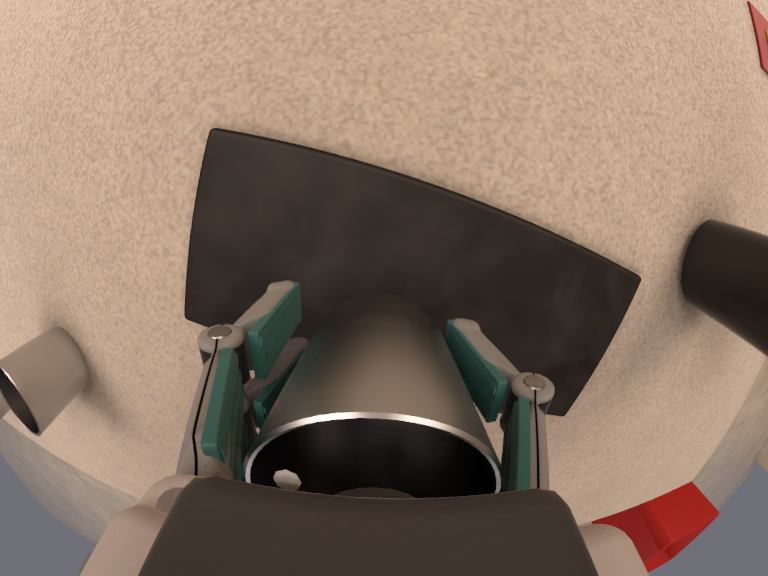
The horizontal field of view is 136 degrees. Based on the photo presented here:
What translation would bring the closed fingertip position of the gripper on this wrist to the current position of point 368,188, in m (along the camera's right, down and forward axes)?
(-0.007, -0.082, 0.049)

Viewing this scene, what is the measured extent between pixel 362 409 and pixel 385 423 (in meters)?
0.088

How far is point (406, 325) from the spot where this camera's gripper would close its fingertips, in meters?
0.029

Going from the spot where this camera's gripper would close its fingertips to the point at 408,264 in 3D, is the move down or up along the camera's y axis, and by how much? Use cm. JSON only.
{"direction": "up", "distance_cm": 3.9}

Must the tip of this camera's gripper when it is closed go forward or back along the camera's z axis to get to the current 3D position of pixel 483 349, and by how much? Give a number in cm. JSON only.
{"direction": "back", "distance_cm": 1.7}

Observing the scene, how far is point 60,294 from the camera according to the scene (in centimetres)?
21.3

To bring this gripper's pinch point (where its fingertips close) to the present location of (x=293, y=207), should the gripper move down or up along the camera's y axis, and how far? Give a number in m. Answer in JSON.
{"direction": "up", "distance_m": 0.073}

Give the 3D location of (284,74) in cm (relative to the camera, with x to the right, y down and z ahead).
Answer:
(-6.1, -13.1, 16.2)

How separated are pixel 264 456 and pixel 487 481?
6.5 cm

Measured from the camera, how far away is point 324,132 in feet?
0.576

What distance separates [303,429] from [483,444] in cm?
7.5

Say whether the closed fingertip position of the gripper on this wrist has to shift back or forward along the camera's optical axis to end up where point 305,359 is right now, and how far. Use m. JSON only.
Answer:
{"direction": "back", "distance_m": 0.035}

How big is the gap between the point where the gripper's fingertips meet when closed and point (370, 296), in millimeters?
22

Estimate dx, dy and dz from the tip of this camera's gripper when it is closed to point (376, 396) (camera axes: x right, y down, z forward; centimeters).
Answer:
(0.1, -0.2, -6.5)

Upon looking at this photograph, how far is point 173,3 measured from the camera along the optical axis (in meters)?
0.134

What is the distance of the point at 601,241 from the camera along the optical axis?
0.643 ft

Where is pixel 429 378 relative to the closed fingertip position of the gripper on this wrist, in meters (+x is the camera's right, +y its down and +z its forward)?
(0.014, -0.002, -0.053)

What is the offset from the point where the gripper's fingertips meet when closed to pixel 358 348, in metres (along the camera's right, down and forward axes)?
(-0.005, -0.008, -0.043)

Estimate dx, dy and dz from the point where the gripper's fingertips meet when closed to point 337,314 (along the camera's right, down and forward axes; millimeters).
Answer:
(-15, -15, -8)

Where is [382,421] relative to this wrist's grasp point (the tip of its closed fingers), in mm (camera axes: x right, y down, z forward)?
(2, 37, 11)
